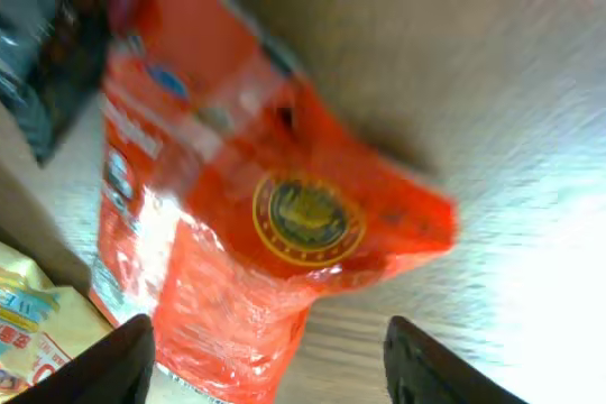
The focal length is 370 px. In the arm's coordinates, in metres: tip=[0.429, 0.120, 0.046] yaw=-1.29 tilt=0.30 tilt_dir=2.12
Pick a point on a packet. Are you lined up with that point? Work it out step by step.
Packet: pixel (2, 326)
Spot straight below the gripper: (285, 285)
Error right in the image ≈ -0.148 m
Error up in the image ≈ -0.069 m
Image right, in the arm's axes = (cos(yaw), sin(yaw)) = (cos(-1.29), sin(-1.29)) = (0.277, -0.961)
Image up, in the arm's axes = (-sin(yaw), cos(yaw)) = (0.961, 0.277)
Move = error right × image right + error up × image up = -0.148 × (0.277, -0.961) + (-0.069) × (0.961, 0.277) = (-0.107, 0.123) m
New position = tip + move = (0.429, 0.120) + (-0.107, 0.123) = (0.322, 0.243) m
Distance to move = √((-0.107)² + 0.123²) = 0.163 m
Lined up (within 0.02 m)? 0.163 ≥ 0.02, so no
